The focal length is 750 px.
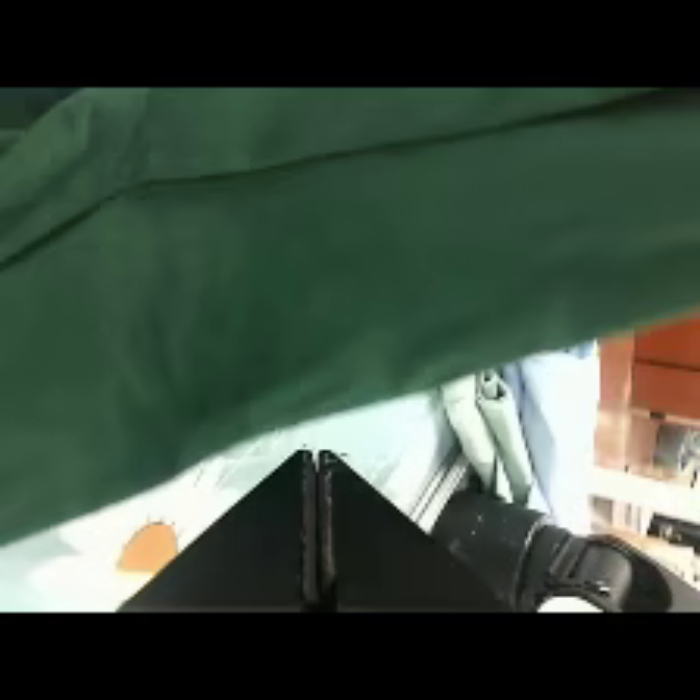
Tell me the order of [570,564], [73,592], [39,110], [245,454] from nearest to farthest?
[39,110] < [73,592] < [245,454] < [570,564]

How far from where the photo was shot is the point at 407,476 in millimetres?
528

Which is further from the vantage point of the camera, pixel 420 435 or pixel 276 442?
pixel 420 435

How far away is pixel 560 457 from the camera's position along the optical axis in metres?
0.581

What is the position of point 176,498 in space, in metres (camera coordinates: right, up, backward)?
(-0.064, -0.059, -0.324)

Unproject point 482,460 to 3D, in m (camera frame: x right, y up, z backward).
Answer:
(0.118, -0.075, -0.566)

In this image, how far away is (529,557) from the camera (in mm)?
515

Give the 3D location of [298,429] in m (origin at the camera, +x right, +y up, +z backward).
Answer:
(-0.014, -0.036, -0.396)

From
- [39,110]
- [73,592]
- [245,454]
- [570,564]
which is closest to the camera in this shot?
[39,110]

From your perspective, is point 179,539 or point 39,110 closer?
point 39,110

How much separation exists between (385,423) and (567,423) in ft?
0.573

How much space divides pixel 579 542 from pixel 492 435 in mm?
97

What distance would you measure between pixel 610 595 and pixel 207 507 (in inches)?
10.80

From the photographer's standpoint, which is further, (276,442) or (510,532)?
(510,532)

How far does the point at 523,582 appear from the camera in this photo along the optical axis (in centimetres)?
51.2

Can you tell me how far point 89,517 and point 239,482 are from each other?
9.0 cm

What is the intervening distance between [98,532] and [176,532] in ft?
0.153

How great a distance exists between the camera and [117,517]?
296mm

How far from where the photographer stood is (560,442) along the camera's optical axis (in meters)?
0.577

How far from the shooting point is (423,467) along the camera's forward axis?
54.8 cm

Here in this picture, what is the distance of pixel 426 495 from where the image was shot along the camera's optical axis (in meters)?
0.555

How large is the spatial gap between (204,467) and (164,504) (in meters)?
0.027

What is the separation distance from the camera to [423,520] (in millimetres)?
546
